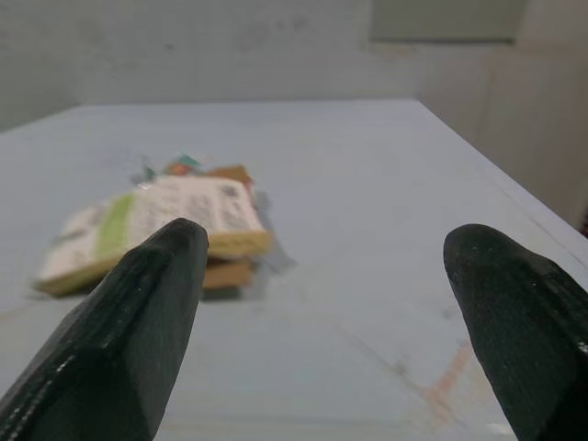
[request] Is the point at x=431, y=352 further away from the camera than the point at x=511, y=275?
(A) No
(B) Yes
[reply] (B)
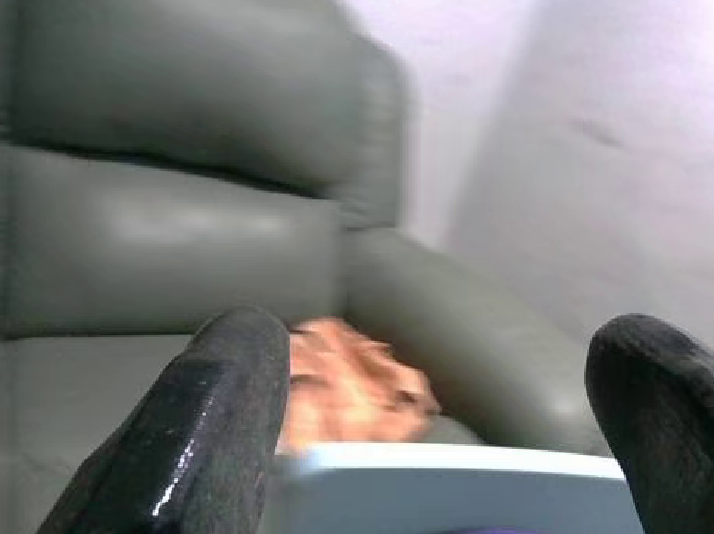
[request] Is the point at x=707, y=465 further away from the camera than the point at x=49, y=247?
(A) Yes
(B) No
[reply] (B)
